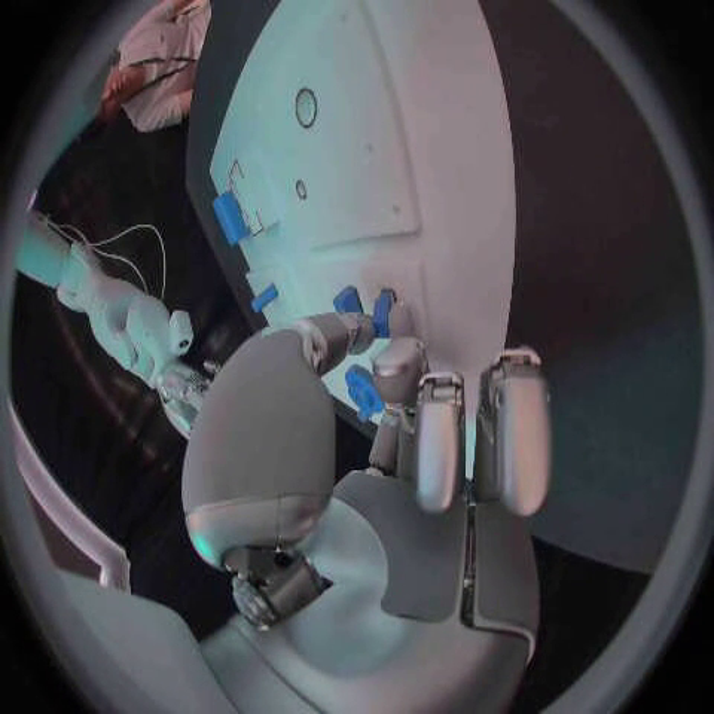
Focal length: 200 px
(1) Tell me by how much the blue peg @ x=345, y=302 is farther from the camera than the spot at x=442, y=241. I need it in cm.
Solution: 5.5 centimetres
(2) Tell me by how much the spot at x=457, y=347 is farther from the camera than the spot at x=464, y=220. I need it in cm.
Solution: 4.5 centimetres
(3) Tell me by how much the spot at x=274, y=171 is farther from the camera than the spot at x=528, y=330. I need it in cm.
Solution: 5.2 centimetres
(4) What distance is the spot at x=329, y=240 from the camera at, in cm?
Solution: 14.6 centimetres
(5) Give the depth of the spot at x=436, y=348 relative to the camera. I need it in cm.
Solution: 14.4 centimetres
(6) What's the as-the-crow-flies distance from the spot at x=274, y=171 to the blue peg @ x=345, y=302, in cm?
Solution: 11.8 centimetres
